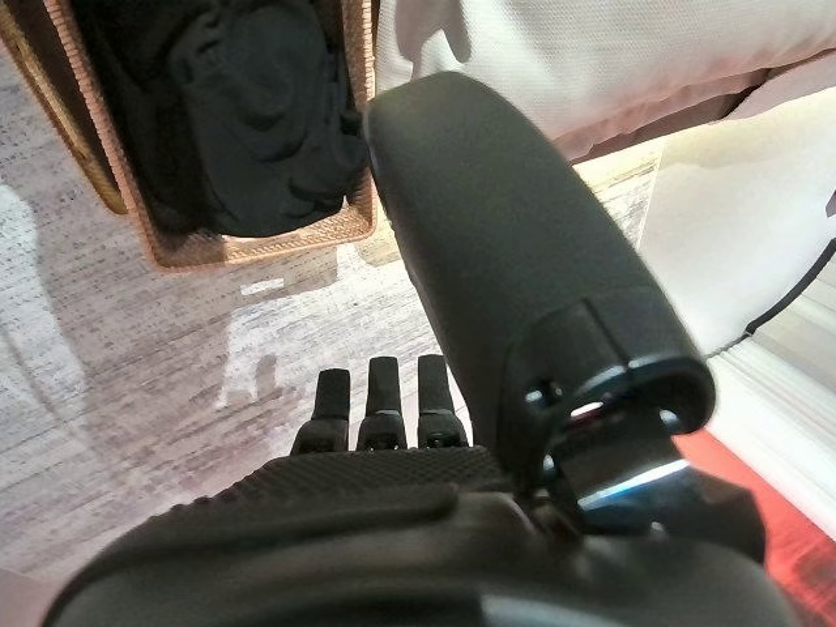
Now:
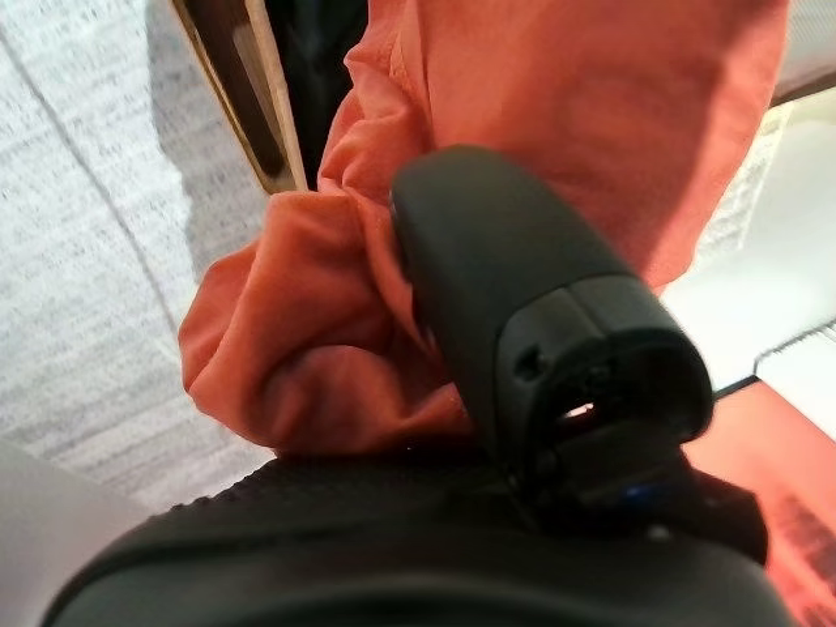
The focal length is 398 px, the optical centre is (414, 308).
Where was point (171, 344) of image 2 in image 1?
[20, 379]
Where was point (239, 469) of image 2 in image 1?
[116, 523]
